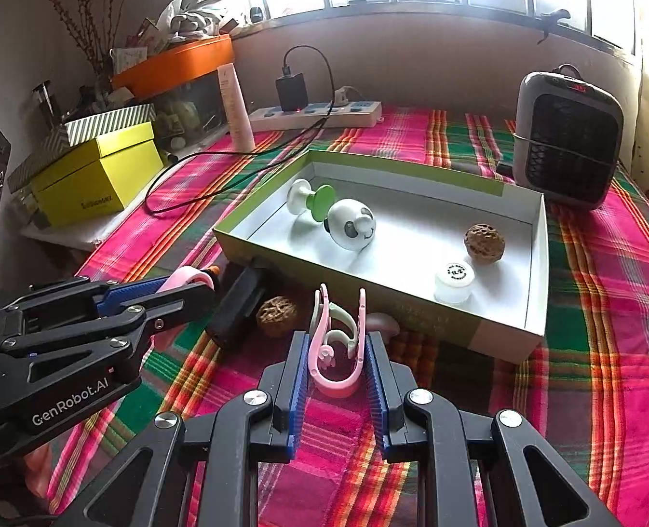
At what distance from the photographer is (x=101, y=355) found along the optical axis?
7.5 centimetres

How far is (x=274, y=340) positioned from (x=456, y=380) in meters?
0.117

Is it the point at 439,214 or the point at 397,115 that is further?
the point at 397,115

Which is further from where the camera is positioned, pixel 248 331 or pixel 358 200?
pixel 358 200

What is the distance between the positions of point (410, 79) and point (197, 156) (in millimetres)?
430

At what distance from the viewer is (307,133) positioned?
445 millimetres

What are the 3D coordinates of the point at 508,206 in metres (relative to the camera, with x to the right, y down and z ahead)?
(0.163, -0.052, 0.225)

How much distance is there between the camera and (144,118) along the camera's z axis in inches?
16.89

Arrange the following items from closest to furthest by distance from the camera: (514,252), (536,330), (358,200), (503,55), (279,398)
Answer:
(279,398)
(536,330)
(514,252)
(358,200)
(503,55)

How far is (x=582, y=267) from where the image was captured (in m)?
0.179

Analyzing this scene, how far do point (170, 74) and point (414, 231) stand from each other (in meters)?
0.534

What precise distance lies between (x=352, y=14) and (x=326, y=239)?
51.4 cm

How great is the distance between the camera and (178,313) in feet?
0.410

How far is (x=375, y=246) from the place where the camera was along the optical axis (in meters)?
0.235

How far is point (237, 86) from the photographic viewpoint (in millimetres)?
360

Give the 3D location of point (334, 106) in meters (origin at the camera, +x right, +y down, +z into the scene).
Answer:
(0.015, -0.270, 0.461)

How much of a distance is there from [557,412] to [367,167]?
264mm

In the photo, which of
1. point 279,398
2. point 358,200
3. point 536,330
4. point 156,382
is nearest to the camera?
point 279,398

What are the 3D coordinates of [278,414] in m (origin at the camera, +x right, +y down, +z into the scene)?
(-0.013, 0.042, 0.074)

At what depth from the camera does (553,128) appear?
19.2cm

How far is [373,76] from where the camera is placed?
508 millimetres

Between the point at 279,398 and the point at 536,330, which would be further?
the point at 536,330

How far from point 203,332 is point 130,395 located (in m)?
0.079
